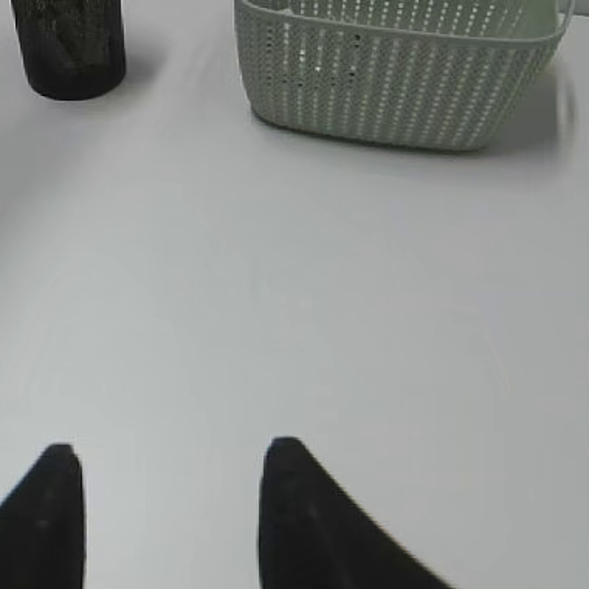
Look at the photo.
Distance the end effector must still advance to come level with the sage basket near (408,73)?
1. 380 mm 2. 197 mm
1
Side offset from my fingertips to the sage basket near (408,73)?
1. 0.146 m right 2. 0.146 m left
1
